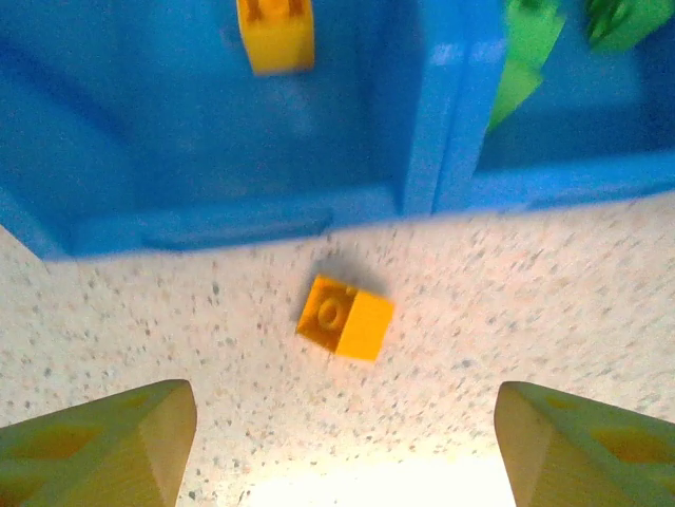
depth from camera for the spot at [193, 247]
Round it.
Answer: about 18 centimetres
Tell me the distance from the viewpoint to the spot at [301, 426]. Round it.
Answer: about 21 centimetres
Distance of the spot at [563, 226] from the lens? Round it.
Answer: about 22 centimetres
